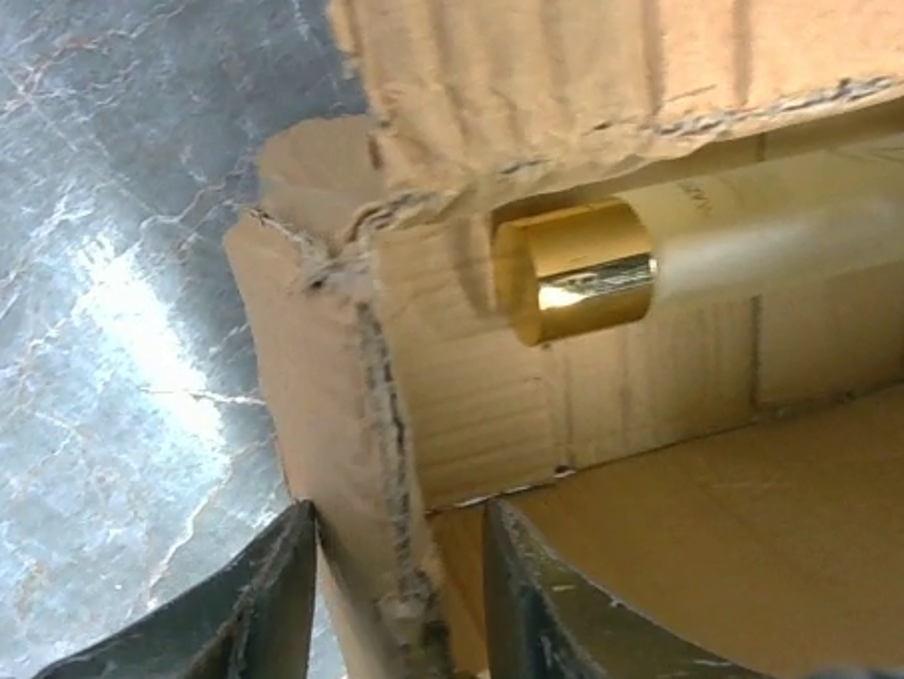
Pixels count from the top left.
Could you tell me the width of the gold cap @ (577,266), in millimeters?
50 mm
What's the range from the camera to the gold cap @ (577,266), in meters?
0.232 m
